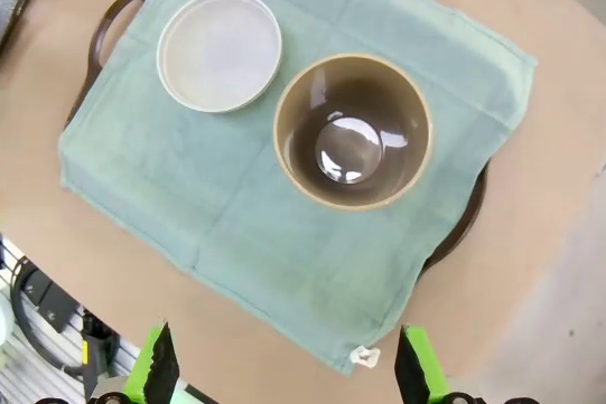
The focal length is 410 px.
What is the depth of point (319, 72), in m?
0.220
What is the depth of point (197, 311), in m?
0.418
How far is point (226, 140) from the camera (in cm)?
38.5
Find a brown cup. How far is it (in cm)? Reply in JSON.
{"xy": [351, 127], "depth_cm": 34.6}
